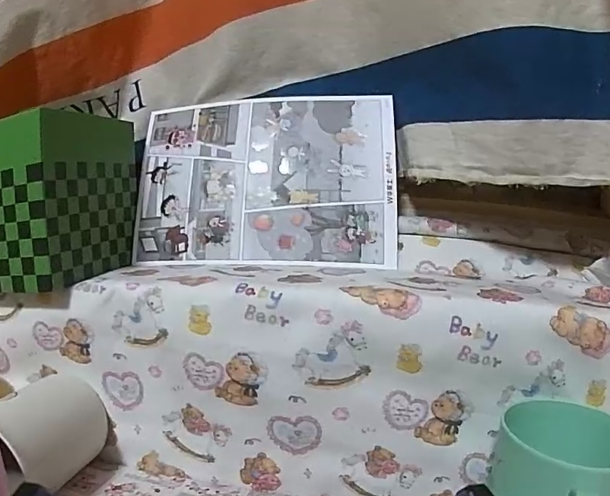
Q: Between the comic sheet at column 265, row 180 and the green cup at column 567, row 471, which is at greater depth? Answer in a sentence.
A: Of the comic sheet at column 265, row 180 and the green cup at column 567, row 471, the one sitting further away is the comic sheet.
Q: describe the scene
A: A glossy printed sheet with cartoon panels leans at the back of a surface covered in patterned cloth, next to a green box. Two cup-like containers sit in the lower corners, one tipped on its side. A striped fabric hangs across the background.
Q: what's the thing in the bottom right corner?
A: It's a mint green, round, open-topped container that looks like a cup.
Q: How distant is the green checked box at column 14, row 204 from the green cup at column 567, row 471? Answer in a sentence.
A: The actual distance between the green cup at column 567, row 471 and the green checked box at column 14, row 204 is close to 0.366 metres.
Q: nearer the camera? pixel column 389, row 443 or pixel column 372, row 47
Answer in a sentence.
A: Of pixel column 389, row 443 and pixel column 372, row 47, the camera is closer to pixel column 389, row 443.
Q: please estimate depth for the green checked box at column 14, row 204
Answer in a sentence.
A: From the viewpoint of this photo, the green checked box at column 14, row 204 is 0.281 metres away.
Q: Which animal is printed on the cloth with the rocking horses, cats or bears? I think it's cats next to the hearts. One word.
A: Bears
